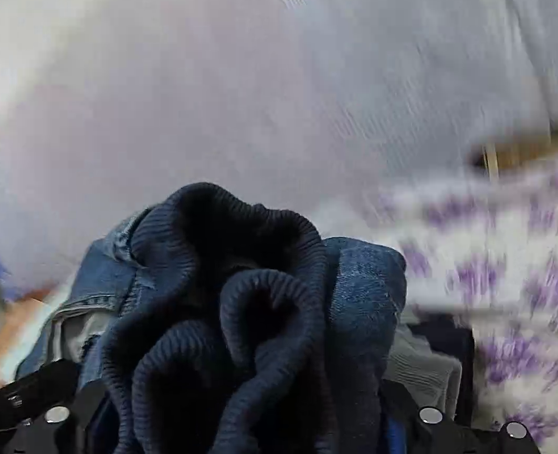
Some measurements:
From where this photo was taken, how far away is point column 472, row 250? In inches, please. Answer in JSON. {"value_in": 11.5}
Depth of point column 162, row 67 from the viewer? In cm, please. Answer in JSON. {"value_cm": 46.7}
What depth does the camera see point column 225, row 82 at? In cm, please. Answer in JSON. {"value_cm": 44.5}
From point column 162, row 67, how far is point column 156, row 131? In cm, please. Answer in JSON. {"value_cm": 11.6}
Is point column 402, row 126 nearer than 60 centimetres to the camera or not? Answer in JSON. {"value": true}
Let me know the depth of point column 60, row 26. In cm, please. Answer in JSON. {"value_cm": 47.2}
